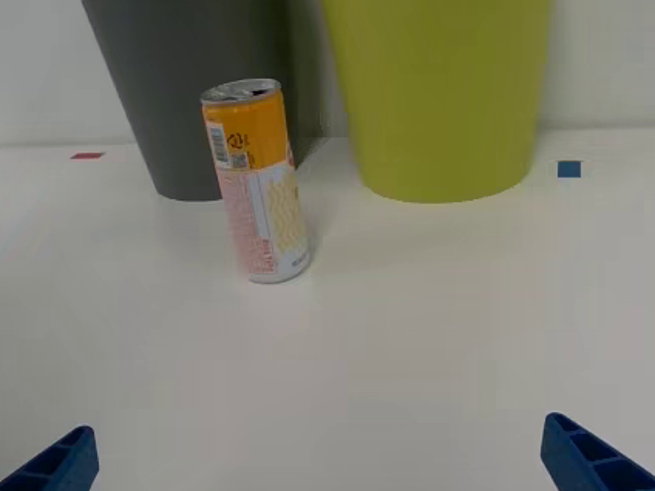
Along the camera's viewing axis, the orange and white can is 37 centimetres out.
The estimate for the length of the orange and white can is 14 centimetres.
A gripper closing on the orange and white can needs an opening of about 5 centimetres.
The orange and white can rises 13 centimetres from the table.
